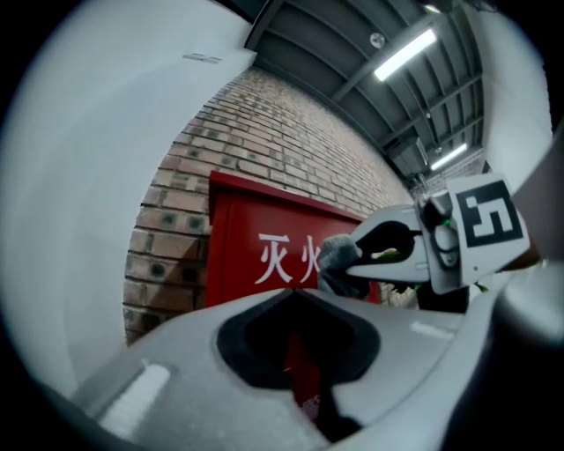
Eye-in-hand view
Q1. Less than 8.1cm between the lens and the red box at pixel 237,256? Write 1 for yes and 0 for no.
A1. 0

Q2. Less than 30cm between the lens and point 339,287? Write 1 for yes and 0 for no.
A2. 1

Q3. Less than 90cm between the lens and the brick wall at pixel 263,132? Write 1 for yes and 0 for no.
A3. 1

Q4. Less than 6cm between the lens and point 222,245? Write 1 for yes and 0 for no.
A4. 0

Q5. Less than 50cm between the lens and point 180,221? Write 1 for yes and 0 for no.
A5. 1

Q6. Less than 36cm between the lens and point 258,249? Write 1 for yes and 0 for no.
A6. 1

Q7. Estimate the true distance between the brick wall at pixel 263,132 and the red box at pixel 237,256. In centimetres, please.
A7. 63.5

